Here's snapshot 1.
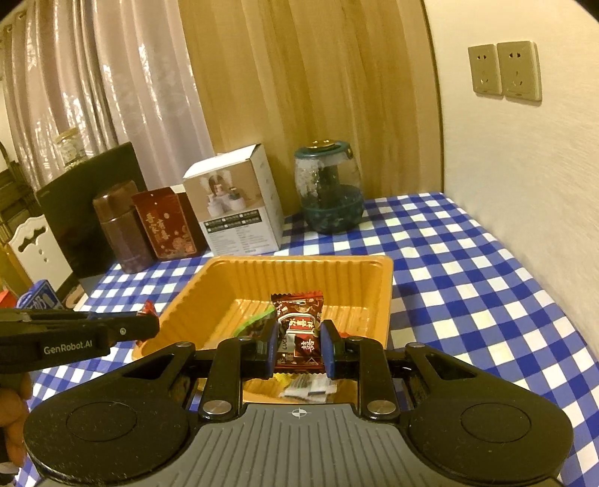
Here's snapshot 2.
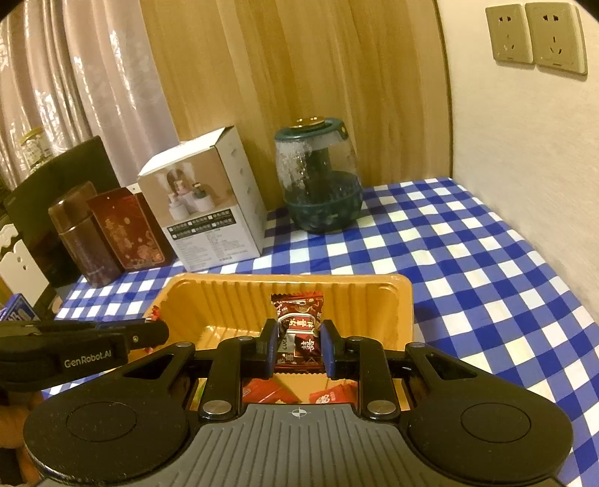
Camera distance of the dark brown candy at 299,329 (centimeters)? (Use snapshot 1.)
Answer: Approximately 13.9 centimeters.
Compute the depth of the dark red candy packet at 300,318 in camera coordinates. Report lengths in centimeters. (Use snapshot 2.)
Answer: Approximately 14.4 centimeters.
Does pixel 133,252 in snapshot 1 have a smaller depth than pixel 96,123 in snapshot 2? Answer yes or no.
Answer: Yes.
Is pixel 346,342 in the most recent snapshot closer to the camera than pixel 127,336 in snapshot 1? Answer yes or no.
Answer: Yes.
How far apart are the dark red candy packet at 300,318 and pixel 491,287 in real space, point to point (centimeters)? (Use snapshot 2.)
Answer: Approximately 26.3 centimeters.
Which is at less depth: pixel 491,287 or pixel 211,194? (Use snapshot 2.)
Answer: Pixel 491,287.
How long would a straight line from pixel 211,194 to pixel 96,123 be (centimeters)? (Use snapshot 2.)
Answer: Approximately 133.3 centimeters.
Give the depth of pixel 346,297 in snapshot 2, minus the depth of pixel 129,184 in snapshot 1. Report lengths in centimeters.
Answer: -26.0 centimeters.
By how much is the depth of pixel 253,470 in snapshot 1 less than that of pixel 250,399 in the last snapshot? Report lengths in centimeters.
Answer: 17.3 centimeters.
